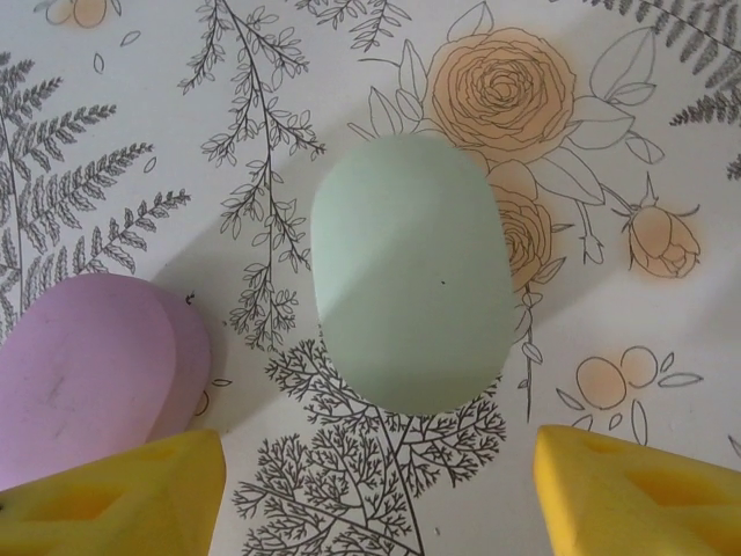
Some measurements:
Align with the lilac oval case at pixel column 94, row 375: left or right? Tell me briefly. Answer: The answer is left.
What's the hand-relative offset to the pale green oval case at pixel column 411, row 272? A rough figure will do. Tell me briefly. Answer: 6 mm to the right, 35 mm up and 12 mm forward, gripper frame.
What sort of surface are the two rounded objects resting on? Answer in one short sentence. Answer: They are resting on a white surface printed with a botanical design.
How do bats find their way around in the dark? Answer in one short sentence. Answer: Many bats make high-pitched sounds and listen for the echoes.
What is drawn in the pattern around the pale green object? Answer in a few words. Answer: Orange-tinted roses, ferns and leafy branches
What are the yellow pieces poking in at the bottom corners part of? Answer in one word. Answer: Gripper
